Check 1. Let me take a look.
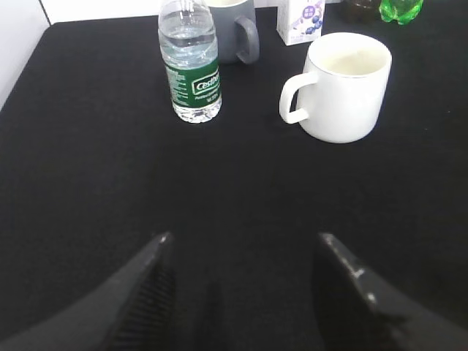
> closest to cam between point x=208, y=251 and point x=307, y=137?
Point x=208, y=251.
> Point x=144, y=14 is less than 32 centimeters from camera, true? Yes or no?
No.
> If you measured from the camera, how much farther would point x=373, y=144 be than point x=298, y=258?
Approx. 8.7 centimeters.
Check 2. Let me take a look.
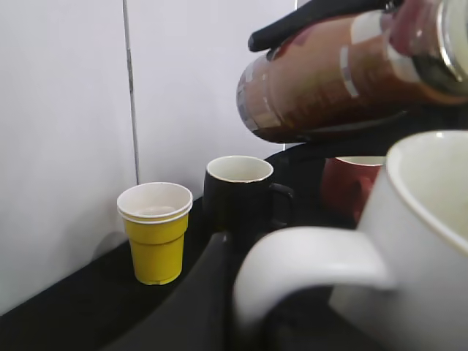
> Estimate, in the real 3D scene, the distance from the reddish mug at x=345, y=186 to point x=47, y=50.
Approx. 37.8 centimeters.
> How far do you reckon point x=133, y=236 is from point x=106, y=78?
Approx. 16.2 centimeters.
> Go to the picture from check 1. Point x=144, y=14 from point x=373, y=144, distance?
Approx. 44.2 centimeters.
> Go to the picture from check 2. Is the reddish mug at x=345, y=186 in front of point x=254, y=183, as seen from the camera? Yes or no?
No.
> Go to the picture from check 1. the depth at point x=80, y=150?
Approx. 40.1 centimeters.
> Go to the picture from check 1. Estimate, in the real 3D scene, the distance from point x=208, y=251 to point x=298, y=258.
Approx. 7.8 centimeters.
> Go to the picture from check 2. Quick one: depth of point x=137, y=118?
Approx. 41.5 centimeters.
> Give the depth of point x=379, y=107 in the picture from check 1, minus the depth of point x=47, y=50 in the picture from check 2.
7.4 centimeters.
